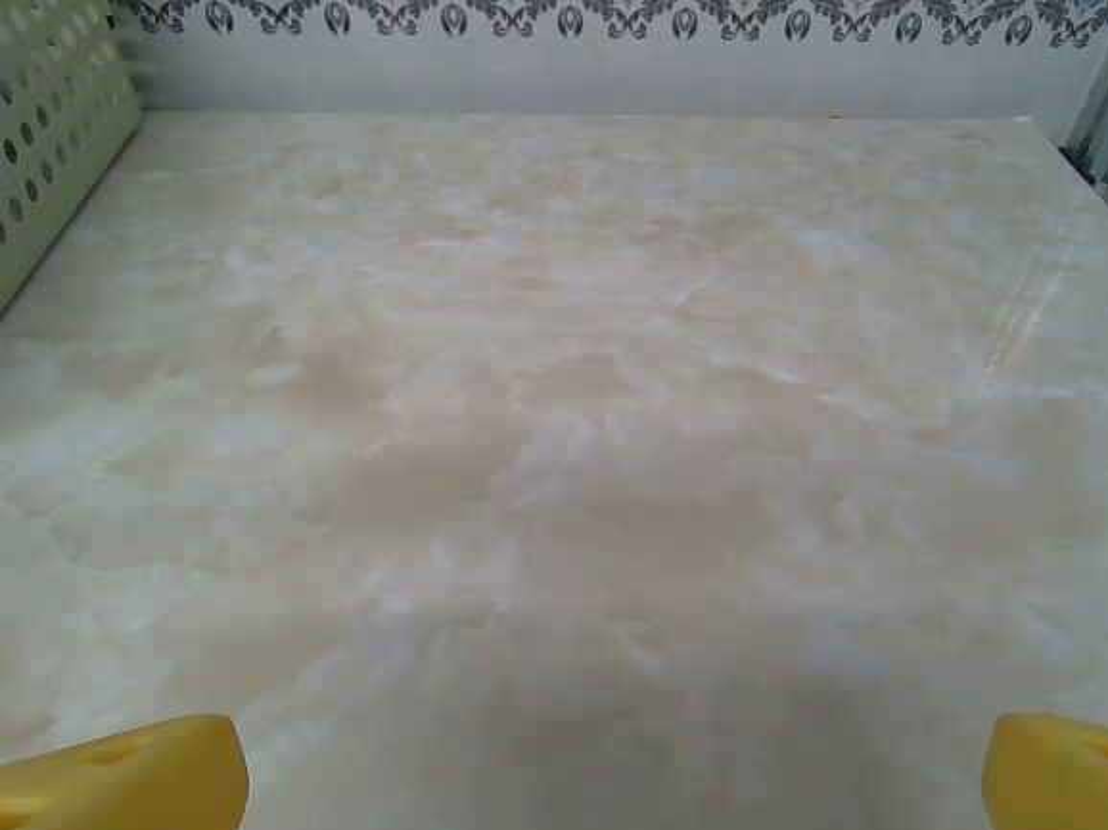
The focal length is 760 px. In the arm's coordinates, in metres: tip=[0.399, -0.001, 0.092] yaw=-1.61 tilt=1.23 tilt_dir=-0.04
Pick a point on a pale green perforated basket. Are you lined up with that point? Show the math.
Pale green perforated basket: pixel (69, 110)
Going straight down, the gripper lands: below the image
Gap right in the image ≈ -0.232 m
Gap up in the image ≈ 0.293 m
Image right, in the arm's axes = (cos(yaw), sin(yaw)) = (cos(-1.61), sin(-1.61)) = (-0.039, -0.999)
Image up, in the arm's axes = (-sin(yaw), cos(yaw)) = (0.999, -0.039)
Move = gap right * image right + gap up * image up = -0.232 * (-0.039, -0.999) + 0.293 * (0.999, -0.039) = (0.302, 0.220) m
Target = tip + move = (0.399, -0.001) + (0.302, 0.220) = (0.701, 0.219) m
Length of the move = sqrt(0.302^2 + 0.220^2) = 0.374 m
Lined up (within 0.02 m)? 0.374 >= 0.02, so no
